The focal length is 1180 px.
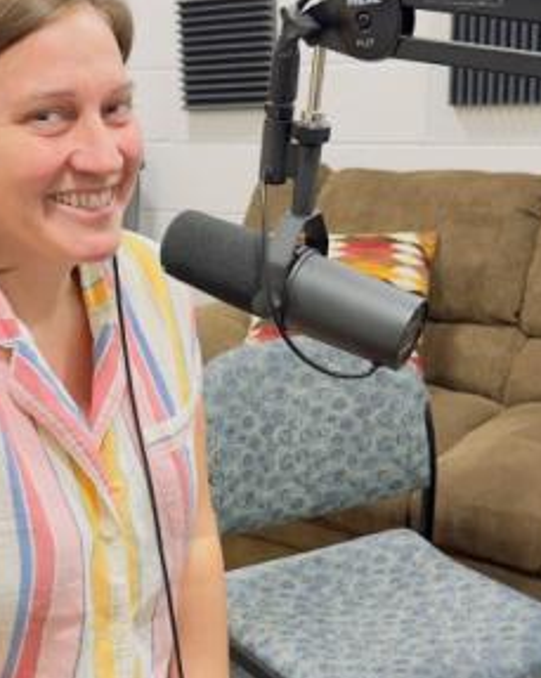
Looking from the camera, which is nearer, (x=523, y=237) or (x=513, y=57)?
(x=513, y=57)

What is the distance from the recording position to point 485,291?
9.73 feet

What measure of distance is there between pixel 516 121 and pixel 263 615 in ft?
5.99

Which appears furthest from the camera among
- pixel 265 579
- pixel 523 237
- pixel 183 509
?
pixel 523 237

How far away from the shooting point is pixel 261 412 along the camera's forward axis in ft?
6.53

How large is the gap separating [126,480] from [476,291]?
1890 millimetres

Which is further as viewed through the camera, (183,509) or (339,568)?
(339,568)

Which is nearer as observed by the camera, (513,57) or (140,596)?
(513,57)

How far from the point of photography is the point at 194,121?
12.2 feet

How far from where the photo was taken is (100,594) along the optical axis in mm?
1169

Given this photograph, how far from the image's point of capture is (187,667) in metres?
1.34

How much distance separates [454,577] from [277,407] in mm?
408

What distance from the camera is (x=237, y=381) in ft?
6.50

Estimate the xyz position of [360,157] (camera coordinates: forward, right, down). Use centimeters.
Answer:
(348, 25, -52)

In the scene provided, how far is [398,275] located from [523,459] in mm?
665

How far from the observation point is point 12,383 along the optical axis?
1.12 m

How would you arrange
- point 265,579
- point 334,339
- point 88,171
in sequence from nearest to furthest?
1. point 334,339
2. point 88,171
3. point 265,579

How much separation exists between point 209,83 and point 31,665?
2729 millimetres

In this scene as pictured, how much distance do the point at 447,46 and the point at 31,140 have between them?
396 millimetres

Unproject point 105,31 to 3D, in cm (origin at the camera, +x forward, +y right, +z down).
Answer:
(116, -16, -29)

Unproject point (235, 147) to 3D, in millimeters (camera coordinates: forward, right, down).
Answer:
(3676, -110, -578)

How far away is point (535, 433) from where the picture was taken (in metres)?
2.58

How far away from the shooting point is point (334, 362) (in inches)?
82.4
